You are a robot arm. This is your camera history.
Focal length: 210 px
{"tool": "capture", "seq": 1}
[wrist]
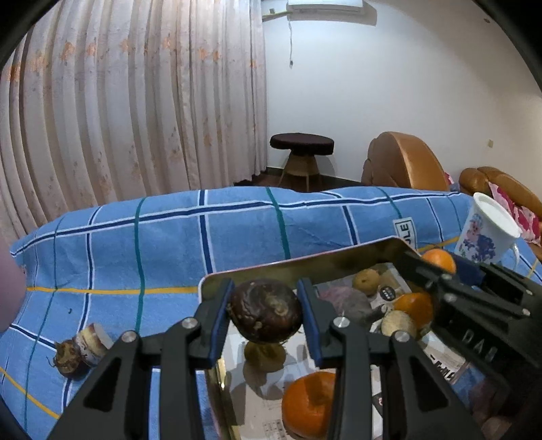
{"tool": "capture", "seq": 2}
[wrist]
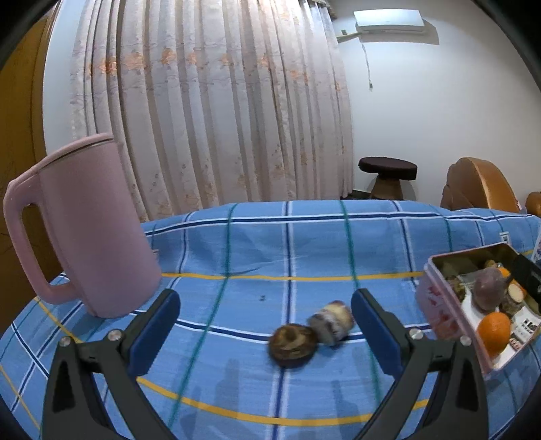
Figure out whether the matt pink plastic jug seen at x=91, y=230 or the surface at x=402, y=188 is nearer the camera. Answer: The nearer one is the matt pink plastic jug seen at x=91, y=230.
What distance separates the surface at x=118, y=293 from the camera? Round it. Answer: 20 centimetres from the camera.
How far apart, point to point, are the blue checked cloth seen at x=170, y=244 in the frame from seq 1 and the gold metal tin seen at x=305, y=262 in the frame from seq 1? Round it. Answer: Roughly 13 centimetres.
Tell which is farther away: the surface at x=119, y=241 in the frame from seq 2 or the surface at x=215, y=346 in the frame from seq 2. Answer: The surface at x=119, y=241 in the frame from seq 2 is the more distant one.
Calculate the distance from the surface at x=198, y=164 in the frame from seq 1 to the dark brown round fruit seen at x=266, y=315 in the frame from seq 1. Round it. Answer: approx 144 centimetres
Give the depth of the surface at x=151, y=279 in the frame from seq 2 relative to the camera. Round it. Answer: 24 centimetres from the camera.
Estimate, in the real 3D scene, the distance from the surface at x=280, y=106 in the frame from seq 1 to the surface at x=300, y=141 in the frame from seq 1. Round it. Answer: About 72 centimetres apart.
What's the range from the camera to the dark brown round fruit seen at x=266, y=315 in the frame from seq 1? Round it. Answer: About 9 centimetres.
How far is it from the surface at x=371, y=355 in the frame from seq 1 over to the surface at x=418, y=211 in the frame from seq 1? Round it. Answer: Around 24 centimetres, point to point.
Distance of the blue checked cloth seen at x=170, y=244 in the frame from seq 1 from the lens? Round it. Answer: 19 centimetres from the camera.
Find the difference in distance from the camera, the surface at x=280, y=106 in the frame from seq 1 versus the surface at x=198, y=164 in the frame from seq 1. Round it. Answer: Roughly 67 centimetres.
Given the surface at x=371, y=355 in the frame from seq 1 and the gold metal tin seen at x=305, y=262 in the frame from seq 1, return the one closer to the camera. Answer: The surface at x=371, y=355 in the frame from seq 1 is nearer.
